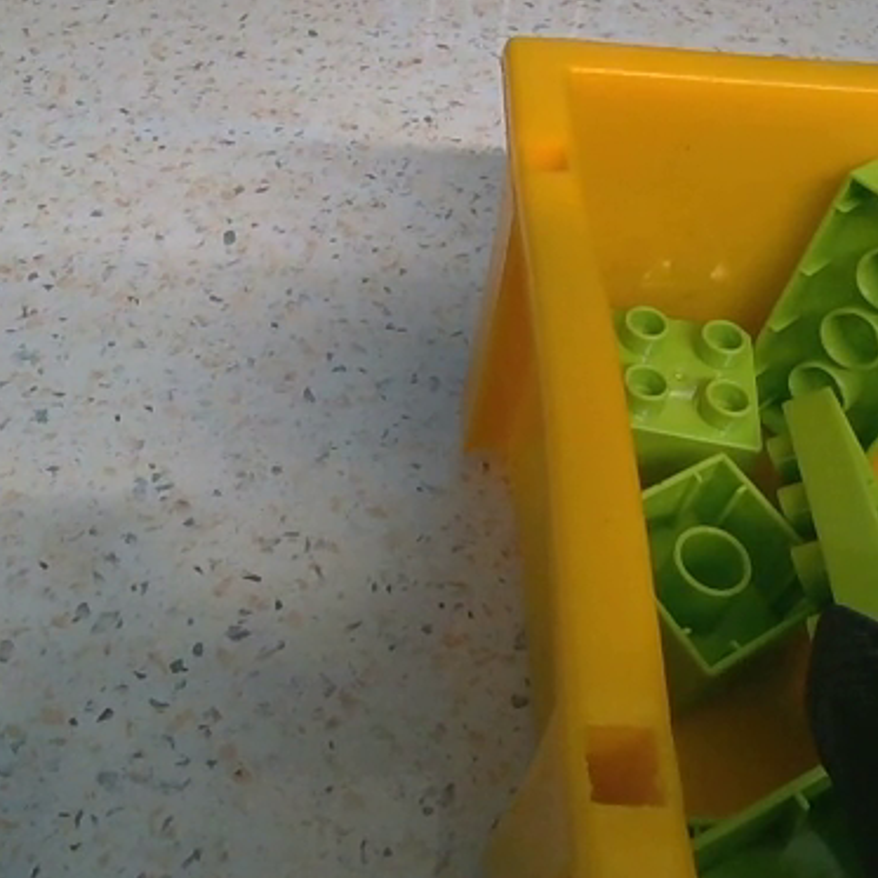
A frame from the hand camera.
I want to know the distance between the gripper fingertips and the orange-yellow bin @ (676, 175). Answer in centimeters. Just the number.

11.5

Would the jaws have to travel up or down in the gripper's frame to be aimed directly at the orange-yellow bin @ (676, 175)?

up

